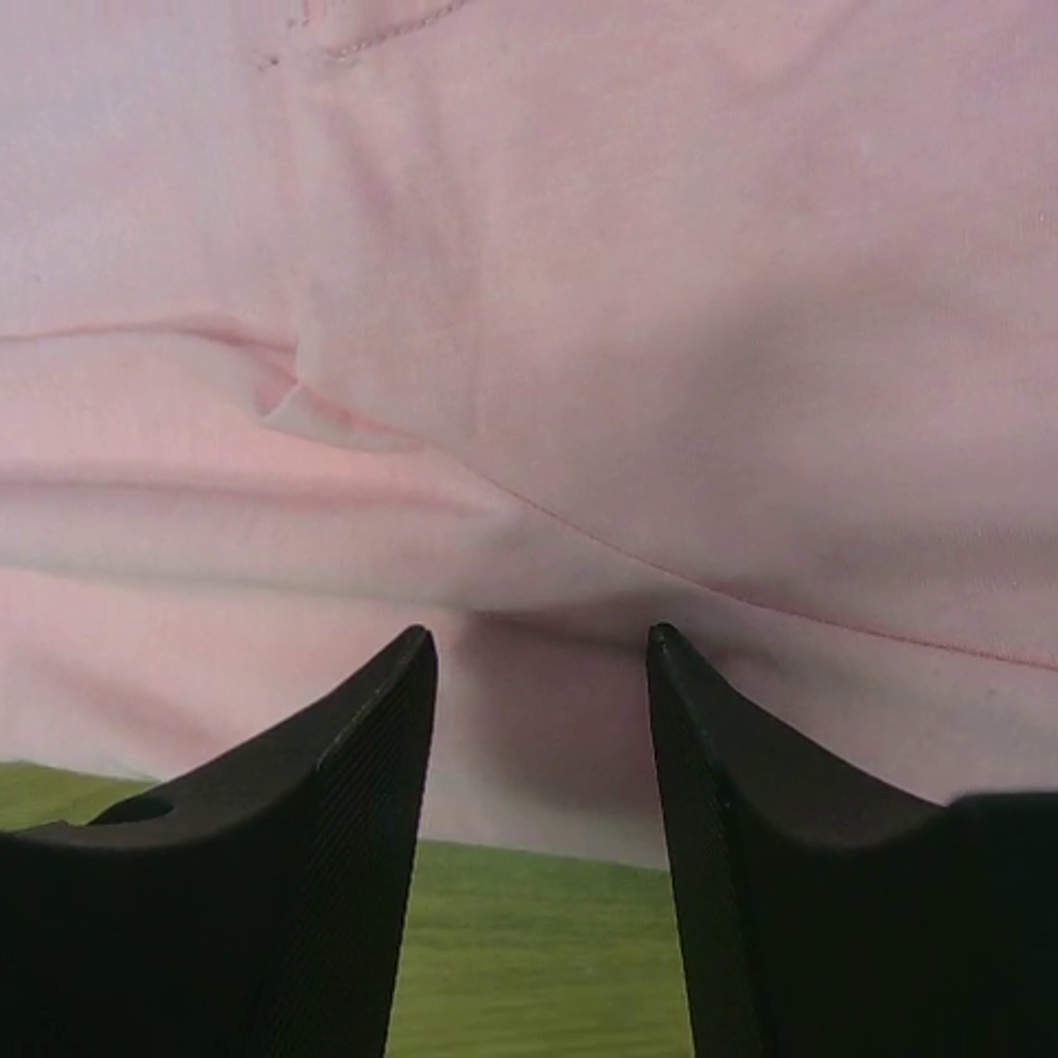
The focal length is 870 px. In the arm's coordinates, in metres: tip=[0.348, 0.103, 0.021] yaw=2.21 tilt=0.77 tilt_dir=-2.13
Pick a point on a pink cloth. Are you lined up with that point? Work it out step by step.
Pink cloth: pixel (823, 336)
Going straight down, the gripper lands at: (552, 636)
Offset right in the picture ≈ 0.045 m
Offset up in the picture ≈ 0.051 m
Picture right, in the arm's axes = (cos(yaw), sin(yaw)) = (cos(2.21), sin(2.21)) = (-0.597, 0.803)
Picture up, in the arm's axes = (-sin(yaw), cos(yaw)) = (-0.803, -0.597)
Move = offset right × picture right + offset up × picture up = 0.045 × (-0.597, 0.803) + 0.051 × (-0.803, -0.597) = (-0.068, 0.006) m
Target = tip + move = (0.348, 0.103) + (-0.068, 0.006) = (0.280, 0.109) m
Distance to move = √((-0.068)² + 0.006²) = 0.068 m
Lined up (within 0.02 m)? 0.068 ≥ 0.02, so no
